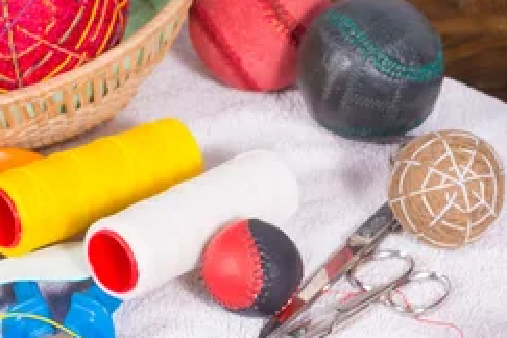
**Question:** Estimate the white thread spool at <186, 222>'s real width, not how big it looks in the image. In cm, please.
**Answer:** 3.5 centimetres

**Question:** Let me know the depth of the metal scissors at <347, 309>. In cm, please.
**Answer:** 91.6 centimetres

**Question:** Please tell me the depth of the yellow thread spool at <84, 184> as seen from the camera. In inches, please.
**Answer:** 36.5 inches

